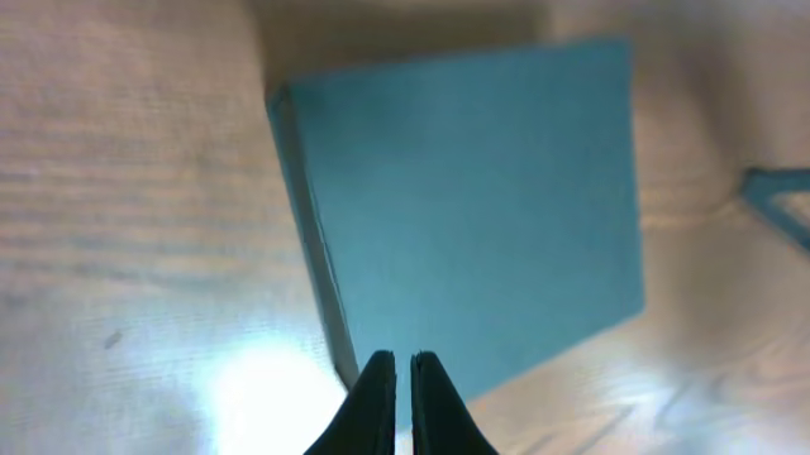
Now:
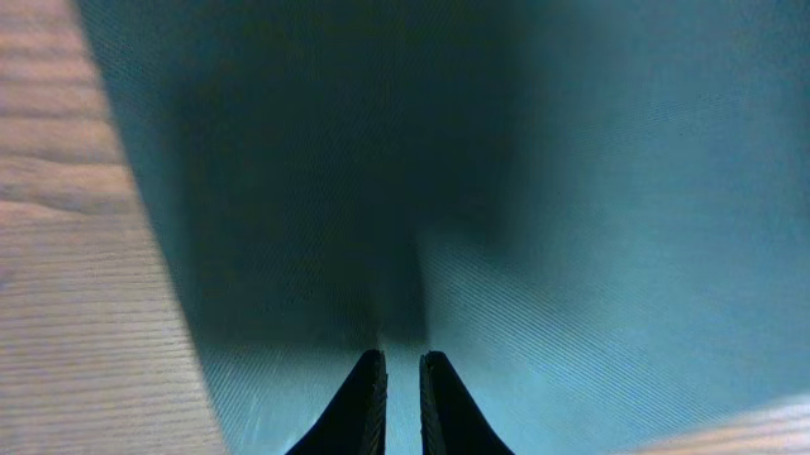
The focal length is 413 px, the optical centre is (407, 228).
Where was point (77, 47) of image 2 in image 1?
[195, 184]
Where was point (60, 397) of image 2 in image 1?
[150, 422]
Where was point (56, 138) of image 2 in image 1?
[173, 241]
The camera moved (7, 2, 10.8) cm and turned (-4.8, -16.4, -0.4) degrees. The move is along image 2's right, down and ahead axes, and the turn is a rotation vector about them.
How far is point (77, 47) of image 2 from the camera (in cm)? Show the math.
Same point in image 1: (195, 184)
Lens distortion: small
Corrected for the turn = (195, 184) rotated by (4.8, 16.4, 0.4) degrees = (327, 153)
Shift in x = 327 - 77 = 250 px
Pixels from centre = 327 - 407 = -80 px
Depth = (focal length * move right - pixels from centre * move ahead) / shift = (413 * 7 - (-80) * 10.8) / 250 = (2891 - (-864)) / 250 = 3755 / 250 = 15.0 cm
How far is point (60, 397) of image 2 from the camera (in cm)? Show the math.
Same point in image 1: (150, 422)
Lens distortion: small
Corrected for the turn = (150, 422) rotated by (4.8, 16.4, 0.4) degrees = (297, 360)
Shift in x = 297 - 60 = 237 px
Pixels from centre = 297 - 407 = -110 px
Depth = (focal length * move right - pixels from centre * move ahead) / shift = (413 * 7 - (-110) * 10.8) / 237 = (2891 - (-1188)) / 237 = 4079 / 237 = 17.2 cm
